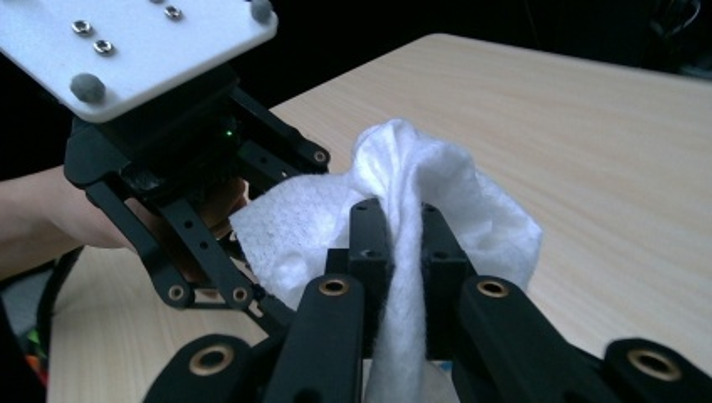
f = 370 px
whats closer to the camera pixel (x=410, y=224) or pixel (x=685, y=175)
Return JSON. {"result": "pixel (x=410, y=224)"}
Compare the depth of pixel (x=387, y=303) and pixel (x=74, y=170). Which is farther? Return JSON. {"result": "pixel (x=74, y=170)"}
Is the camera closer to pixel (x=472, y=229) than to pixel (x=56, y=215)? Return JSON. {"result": true}
